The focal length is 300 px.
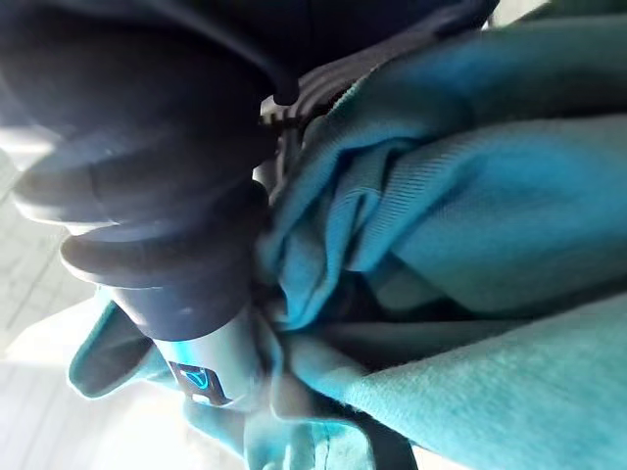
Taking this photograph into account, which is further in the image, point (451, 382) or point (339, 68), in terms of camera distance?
point (339, 68)

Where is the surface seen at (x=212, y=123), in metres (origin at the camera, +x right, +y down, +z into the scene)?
(-0.014, -0.019, 0.045)

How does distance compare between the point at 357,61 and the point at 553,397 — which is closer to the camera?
the point at 553,397

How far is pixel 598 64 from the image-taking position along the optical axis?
0.160 feet

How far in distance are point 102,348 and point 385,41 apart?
115 mm

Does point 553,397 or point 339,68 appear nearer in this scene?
point 553,397

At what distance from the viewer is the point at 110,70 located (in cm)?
3.4

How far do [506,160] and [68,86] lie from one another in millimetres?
65

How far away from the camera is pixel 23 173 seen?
0.141 feet

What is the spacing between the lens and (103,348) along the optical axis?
95mm

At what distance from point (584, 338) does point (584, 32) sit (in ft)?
0.161

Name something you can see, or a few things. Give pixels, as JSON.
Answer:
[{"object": "teal cloth", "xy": [470, 225]}]

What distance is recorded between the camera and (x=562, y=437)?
3.7 centimetres

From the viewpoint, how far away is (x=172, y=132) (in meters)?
0.042

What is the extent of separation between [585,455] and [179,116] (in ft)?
0.224

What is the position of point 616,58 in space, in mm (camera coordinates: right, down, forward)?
(57, -35, 52)

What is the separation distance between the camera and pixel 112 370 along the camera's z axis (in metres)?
0.096

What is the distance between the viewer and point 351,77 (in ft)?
0.236
